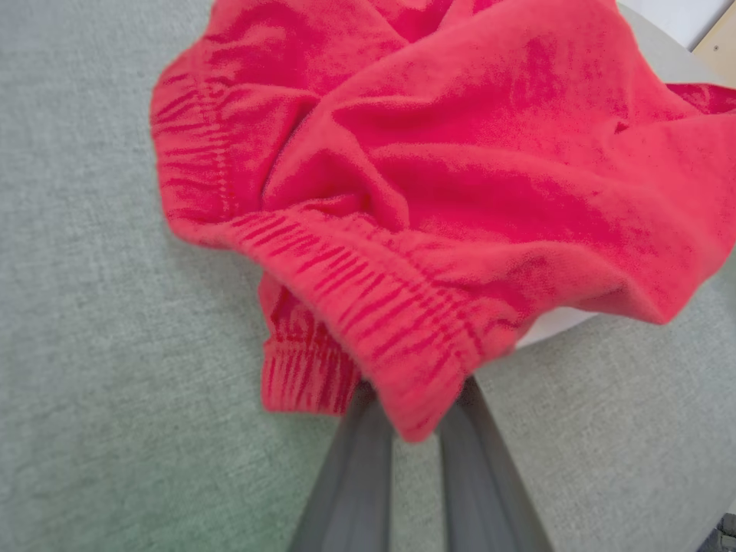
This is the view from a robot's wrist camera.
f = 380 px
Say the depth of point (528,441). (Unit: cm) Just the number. 11.5
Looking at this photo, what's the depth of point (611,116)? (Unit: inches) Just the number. 5.2
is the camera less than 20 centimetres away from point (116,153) Yep.
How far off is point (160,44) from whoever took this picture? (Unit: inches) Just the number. 5.9
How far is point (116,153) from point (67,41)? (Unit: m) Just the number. 0.063
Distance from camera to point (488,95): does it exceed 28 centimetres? Nope.
